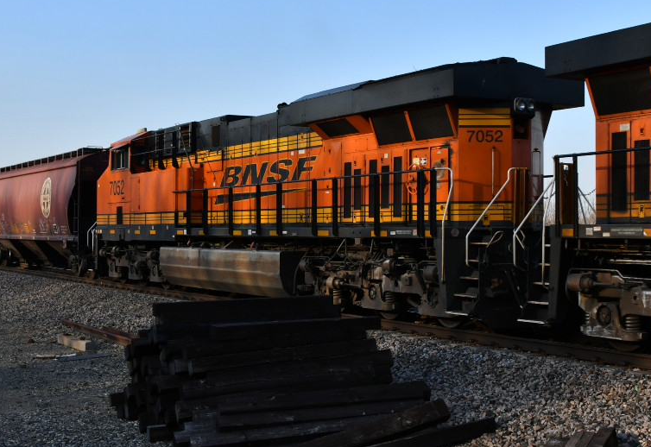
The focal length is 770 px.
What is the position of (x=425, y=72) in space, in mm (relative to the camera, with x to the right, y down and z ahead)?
(1383, -2102, 10611)

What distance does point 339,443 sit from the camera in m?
5.32

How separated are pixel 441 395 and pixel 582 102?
234 inches

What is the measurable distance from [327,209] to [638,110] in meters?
5.45

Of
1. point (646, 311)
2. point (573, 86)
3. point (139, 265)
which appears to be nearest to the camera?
point (646, 311)

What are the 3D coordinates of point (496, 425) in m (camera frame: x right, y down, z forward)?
(1.30, 1.55, 5.93)

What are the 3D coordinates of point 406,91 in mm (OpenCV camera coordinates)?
(1150, -1876, 10918)

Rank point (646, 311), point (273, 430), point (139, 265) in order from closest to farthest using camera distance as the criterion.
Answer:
1. point (273, 430)
2. point (646, 311)
3. point (139, 265)

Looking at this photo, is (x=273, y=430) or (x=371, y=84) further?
(x=371, y=84)

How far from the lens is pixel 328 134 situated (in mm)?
12843

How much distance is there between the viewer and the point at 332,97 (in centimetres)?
1225

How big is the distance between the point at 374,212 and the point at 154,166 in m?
8.39

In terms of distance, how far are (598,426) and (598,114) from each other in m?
4.33

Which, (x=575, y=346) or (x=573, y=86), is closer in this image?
(x=575, y=346)

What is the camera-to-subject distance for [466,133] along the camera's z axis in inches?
416

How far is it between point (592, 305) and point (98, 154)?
56.8 feet

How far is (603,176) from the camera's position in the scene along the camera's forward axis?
8.59 metres

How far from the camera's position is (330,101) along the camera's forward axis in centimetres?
1232

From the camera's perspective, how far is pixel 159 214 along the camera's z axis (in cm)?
1732

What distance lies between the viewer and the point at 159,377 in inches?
248

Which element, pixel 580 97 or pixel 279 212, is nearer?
pixel 580 97

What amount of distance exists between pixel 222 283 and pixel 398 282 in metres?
4.98

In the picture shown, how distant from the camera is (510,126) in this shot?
34.6ft
